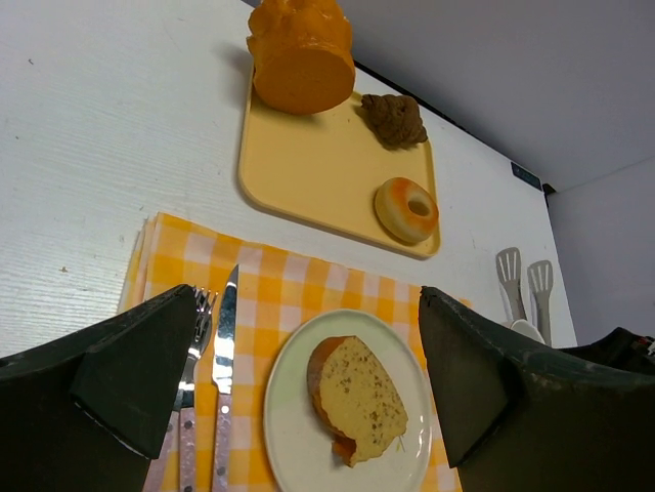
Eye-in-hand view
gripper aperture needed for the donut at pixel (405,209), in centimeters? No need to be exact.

9cm

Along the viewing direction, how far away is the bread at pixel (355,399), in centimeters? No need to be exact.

38cm

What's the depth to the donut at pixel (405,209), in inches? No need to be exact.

20in

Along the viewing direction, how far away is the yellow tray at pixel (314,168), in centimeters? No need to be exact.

49cm

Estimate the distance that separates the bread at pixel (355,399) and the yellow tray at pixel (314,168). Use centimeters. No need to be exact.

27cm

